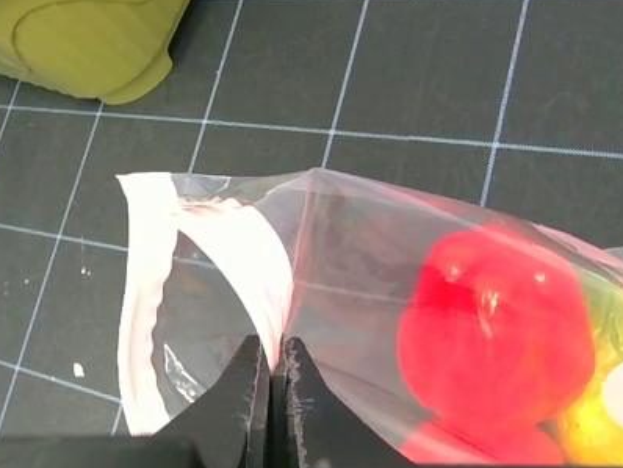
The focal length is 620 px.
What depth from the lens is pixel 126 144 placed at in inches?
19.21

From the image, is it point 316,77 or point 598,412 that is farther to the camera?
point 316,77

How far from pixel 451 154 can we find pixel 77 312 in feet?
0.96

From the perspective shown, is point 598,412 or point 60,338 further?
point 60,338

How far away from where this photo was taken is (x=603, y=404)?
0.922ft

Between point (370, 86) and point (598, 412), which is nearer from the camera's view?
point (598, 412)

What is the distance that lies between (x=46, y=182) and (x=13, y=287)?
91 mm

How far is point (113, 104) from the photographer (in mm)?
502

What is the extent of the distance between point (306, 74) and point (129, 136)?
15.1cm

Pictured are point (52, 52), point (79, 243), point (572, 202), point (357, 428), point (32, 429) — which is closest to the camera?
point (357, 428)

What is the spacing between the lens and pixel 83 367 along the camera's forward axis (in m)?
0.44

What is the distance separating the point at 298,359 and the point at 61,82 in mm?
400

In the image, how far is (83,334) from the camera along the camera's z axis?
0.45 meters

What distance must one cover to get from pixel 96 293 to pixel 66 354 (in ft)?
0.17

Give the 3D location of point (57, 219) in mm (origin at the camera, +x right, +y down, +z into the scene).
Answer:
(-206, -11, 488)

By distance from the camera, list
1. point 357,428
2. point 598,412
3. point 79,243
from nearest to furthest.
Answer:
point 357,428 → point 598,412 → point 79,243

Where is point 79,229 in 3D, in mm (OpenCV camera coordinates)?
(-184, -4, 478)

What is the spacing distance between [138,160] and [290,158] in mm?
128

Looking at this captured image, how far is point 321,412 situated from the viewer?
96mm

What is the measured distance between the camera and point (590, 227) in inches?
14.04

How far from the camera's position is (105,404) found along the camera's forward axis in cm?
42.4

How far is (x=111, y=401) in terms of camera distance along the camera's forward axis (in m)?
0.42

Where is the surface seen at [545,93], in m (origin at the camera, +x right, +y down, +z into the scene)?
(0.144, -0.086, 0.390)
